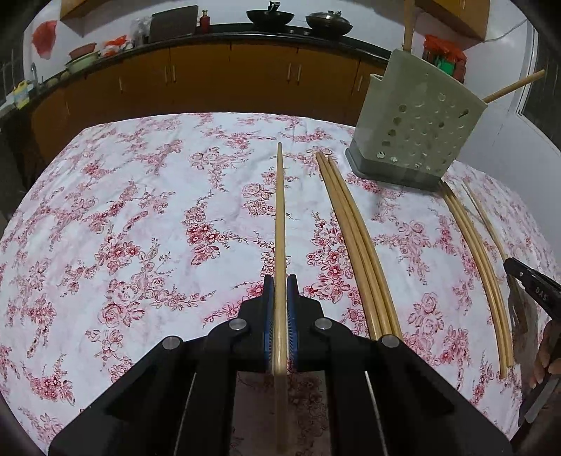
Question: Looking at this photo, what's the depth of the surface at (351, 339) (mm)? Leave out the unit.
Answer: 66

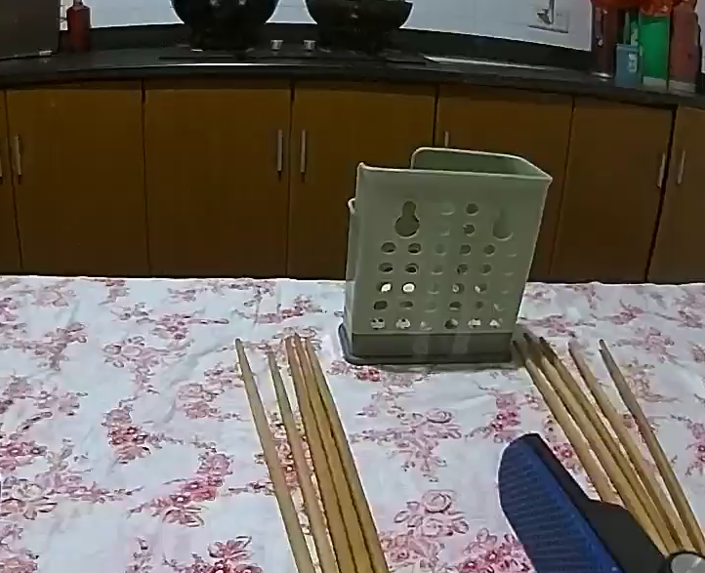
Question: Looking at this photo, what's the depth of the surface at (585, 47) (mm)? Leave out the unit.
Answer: 2092

